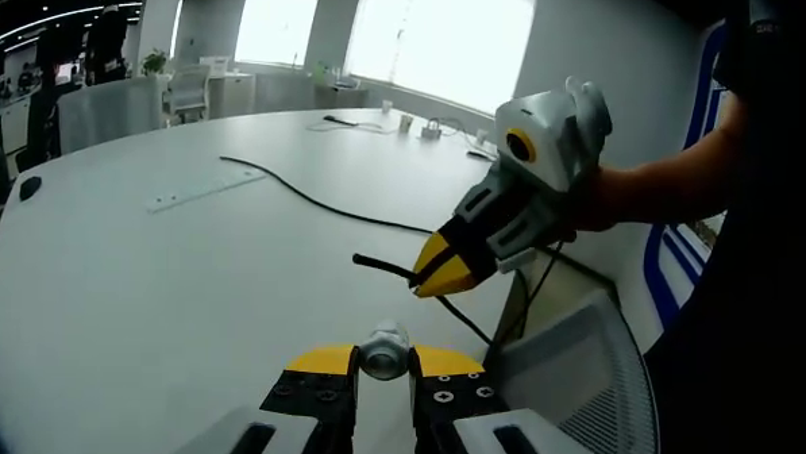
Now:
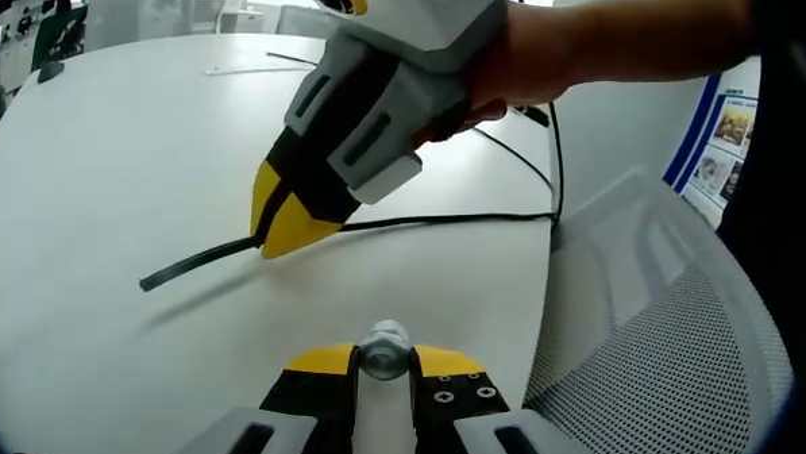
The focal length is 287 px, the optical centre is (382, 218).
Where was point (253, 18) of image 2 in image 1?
[239, 80]
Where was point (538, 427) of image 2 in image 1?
on the gripper
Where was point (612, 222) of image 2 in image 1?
[550, 369]
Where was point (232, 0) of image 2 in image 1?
[217, 65]
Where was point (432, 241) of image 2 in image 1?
hidden
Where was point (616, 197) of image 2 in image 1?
[560, 338]
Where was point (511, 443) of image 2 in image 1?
on the gripper
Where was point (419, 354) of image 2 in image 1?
on the gripper
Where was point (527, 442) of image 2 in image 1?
on the gripper
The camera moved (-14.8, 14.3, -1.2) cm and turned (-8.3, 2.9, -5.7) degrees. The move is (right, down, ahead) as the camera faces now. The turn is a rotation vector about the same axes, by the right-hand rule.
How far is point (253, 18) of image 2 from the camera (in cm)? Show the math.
In image 1: (239, 80)
Lens distortion: too large to triangulate
Depth ≈ 267.8 cm
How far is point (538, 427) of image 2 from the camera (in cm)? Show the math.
In image 1: it moves with the camera, so can't triangulate
Depth ≈ 4.8 cm
